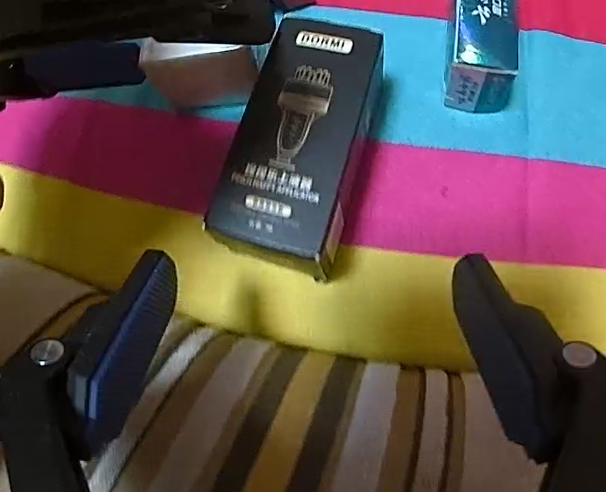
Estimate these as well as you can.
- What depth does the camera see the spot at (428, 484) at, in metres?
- Approximately 0.117 m.
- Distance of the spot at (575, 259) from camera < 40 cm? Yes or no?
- yes
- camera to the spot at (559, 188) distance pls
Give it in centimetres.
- About 16.9 cm from the camera.
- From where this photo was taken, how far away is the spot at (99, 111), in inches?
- Roughly 8.1 in from the viewpoint.
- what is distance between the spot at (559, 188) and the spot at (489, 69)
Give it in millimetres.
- 57 mm
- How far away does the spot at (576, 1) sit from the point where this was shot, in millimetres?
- I'd say 185 mm.
